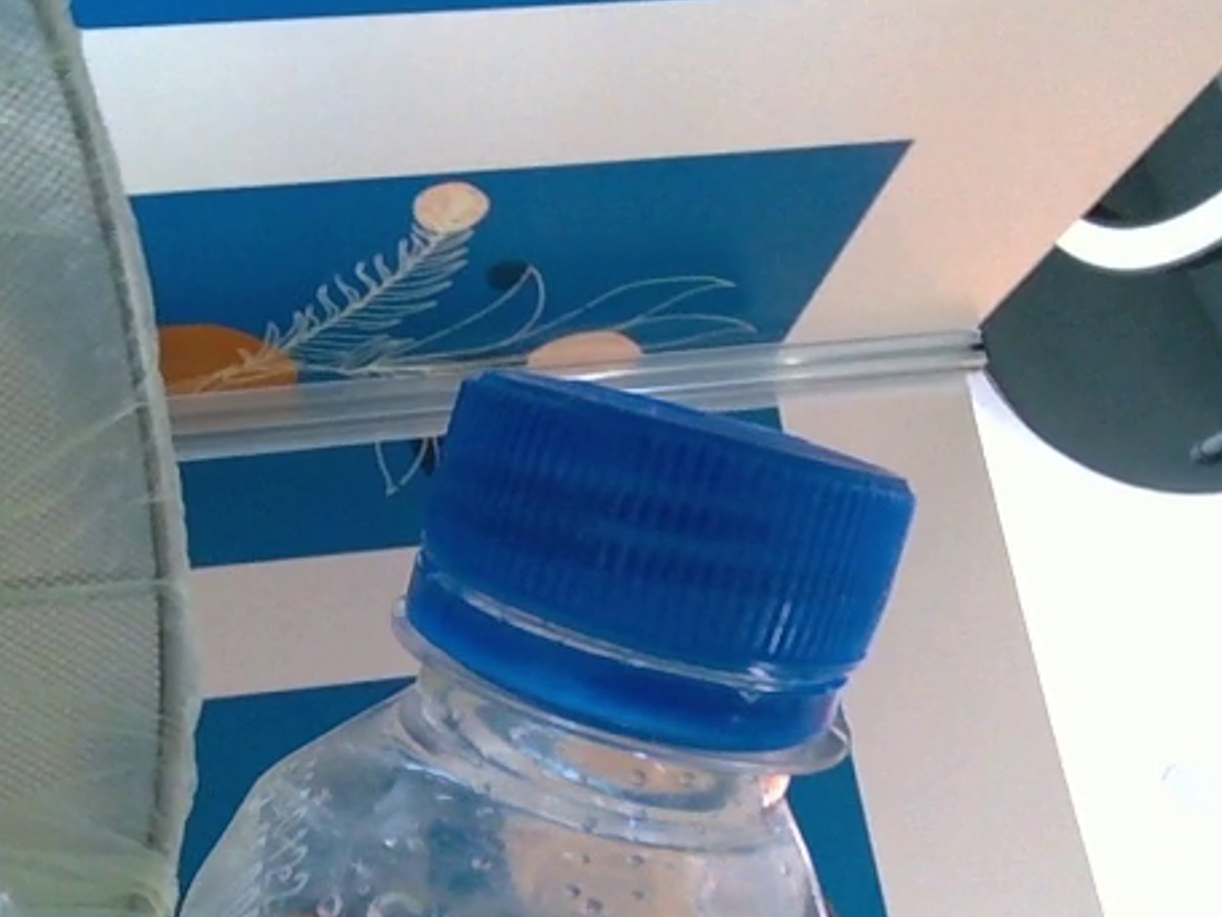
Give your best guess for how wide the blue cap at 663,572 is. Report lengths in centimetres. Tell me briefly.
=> The estimated width of the blue cap at 663,572 is 2.4 centimetres.
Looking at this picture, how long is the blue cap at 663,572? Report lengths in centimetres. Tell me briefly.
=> Taking its longest dimension, the blue cap at 663,572 measures about 3.3 centimetres.
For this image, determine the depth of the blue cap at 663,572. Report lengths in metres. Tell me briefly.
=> The blue cap at 663,572 has a depth from the camera of 0.071 metres.
